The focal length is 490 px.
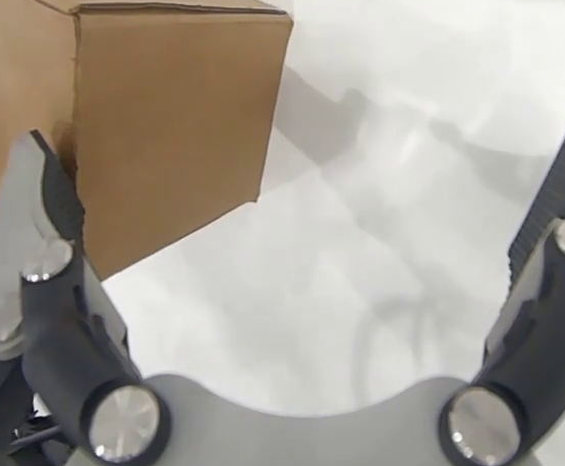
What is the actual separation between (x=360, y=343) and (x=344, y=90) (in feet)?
0.296

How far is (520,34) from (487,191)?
45 millimetres

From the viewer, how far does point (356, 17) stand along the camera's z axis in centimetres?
13.8

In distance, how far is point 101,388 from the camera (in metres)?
0.071

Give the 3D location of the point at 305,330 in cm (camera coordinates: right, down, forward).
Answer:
(1.1, 3.5, 20.0)

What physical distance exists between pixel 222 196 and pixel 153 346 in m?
0.130

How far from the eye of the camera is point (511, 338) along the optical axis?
0.071 meters

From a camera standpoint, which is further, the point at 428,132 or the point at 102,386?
the point at 428,132

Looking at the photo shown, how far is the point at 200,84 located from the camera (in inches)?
5.16

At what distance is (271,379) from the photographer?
0.730ft

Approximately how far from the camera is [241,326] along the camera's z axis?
0.728 feet

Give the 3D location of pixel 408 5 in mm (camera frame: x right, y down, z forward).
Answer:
(38, -64, 128)

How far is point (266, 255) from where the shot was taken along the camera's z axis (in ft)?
0.649

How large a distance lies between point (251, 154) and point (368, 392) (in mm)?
95

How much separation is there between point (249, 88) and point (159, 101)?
0.037m

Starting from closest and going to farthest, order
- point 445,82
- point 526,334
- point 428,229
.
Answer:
point 526,334 < point 445,82 < point 428,229

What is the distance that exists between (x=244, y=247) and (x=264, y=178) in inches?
1.30

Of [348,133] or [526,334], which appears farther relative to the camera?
[348,133]

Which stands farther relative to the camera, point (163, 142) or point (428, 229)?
point (428, 229)

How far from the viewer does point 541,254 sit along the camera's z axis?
0.249ft

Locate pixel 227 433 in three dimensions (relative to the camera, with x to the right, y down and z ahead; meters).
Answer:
(-0.006, 0.023, 0.064)

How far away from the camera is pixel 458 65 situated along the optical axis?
127 mm

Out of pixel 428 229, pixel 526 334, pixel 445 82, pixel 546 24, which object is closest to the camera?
pixel 526 334
